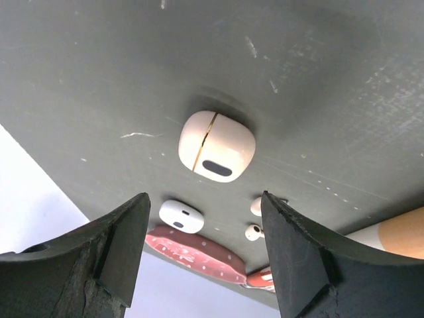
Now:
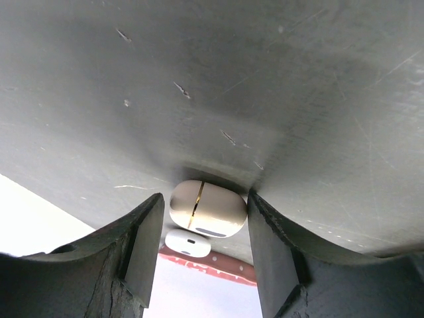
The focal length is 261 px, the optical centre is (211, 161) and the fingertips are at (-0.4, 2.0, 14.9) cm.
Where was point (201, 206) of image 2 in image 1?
[211, 136]
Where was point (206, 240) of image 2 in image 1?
[200, 215]
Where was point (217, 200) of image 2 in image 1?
[228, 128]
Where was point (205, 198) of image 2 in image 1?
[217, 125]
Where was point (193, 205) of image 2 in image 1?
[203, 136]
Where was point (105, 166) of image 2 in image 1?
[118, 107]
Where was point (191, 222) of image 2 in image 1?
[199, 155]
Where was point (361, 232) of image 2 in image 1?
[358, 187]
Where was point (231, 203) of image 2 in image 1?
[241, 136]
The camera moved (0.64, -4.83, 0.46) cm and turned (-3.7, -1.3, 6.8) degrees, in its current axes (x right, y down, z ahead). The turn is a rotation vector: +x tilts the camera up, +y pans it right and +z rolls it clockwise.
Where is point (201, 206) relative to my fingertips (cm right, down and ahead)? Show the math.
Match in image 1: (211, 136)
Lens distortion: small
With the camera's turn undone = (211, 136) rotated by (3.7, 1.3, -6.8) degrees = (213, 119)
Parallax in y = 119 − 206 = -87 px
Pixels from centre = 119 − 161 = -42 px
Depth = (focal length × move down − pixels from centre × move ahead) ÷ parallax = (261 × (-4.83) − (-42) × 0.46) ÷ (-87) = (-1260.63 − (-19.32)) ÷ (-87) = -1241.31 ÷ (-87) = 14.3 cm
Right of the camera = (x − centre x) × depth ÷ focal length = (201 − 211) × 14.3 ÷ 261 = -0.5 cm
Down from the camera = (y − centre y) × depth ÷ focal length = (206 − 161) × 14.3 ÷ 261 = 2.5 cm
From the fingertips = (right, down, depth) − fingertips = (-0.5, 2.5, 14.3) − (-0.4, 2.0, 14.9) = (-0.1, 0.5, -0.6) cm
Between the fingers? yes
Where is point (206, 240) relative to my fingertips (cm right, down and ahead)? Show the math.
Match in image 1: (200, 215)
Lens distortion: small
With the camera's turn undone = (200, 215) rotated by (3.7, 1.3, -6.8) degrees = (211, 198)
Parallax in y = 198 − 240 = -42 px
Pixels from centre = 198 − 161 = 37 px
Depth = (focal length × move down − pixels from centre × move ahead) ÷ parallax = (261 × (-4.83) − 37 × 0.46) ÷ (-42) = (-1260.63 − 17.02) ÷ (-42) = -1277.65 ÷ (-42) = 30.4 cm
Right of the camera ≈ -0.6 cm
Down from the camera ≈ 9.4 cm
From the fingertips = (right, down, depth) − fingertips = (-0.6, 9.4, 30.4) − (-0.4, 2.0, 14.9) = (-0.2, 7.4, 15.5) cm
Between the fingers? no
